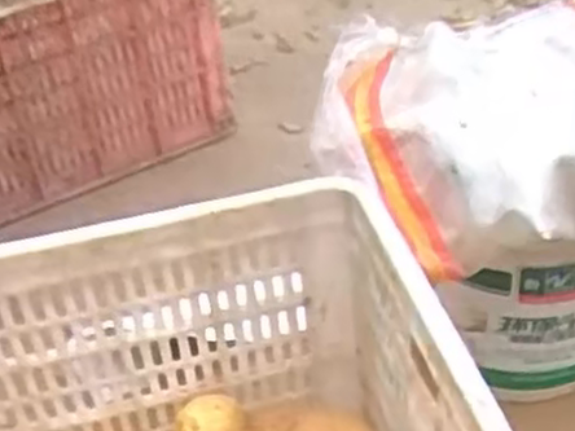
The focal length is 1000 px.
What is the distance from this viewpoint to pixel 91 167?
1.35m

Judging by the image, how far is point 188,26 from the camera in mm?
1252

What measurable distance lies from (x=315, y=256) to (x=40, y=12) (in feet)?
1.69

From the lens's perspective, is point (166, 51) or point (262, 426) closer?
point (262, 426)

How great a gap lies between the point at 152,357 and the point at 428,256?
0.827ft

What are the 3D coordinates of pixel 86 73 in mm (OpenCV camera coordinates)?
(-234, -166, 1205)

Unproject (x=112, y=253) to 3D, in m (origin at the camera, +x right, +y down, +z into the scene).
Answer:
(-0.134, 0.029, 0.782)

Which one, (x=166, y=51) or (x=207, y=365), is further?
(x=166, y=51)

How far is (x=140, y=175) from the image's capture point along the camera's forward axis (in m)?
1.42

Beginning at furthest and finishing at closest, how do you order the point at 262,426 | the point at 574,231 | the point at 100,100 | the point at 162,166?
the point at 162,166 → the point at 100,100 → the point at 262,426 → the point at 574,231

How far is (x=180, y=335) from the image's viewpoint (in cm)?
86.0

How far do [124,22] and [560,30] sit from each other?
55.5cm

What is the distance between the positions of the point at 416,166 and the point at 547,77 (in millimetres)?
127

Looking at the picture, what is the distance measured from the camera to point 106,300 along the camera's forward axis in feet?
2.67

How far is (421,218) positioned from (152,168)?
26.25 inches

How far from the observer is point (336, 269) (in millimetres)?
833

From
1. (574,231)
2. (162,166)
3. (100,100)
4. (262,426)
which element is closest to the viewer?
(574,231)

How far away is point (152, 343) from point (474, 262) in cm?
27.8

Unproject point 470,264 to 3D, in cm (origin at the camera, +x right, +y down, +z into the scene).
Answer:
(14.7, 3.9, 79.3)

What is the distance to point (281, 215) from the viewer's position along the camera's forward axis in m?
0.80

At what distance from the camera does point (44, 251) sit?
30.22 inches

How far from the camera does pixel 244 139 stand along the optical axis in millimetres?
1403

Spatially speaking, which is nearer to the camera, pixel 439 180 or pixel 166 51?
pixel 439 180
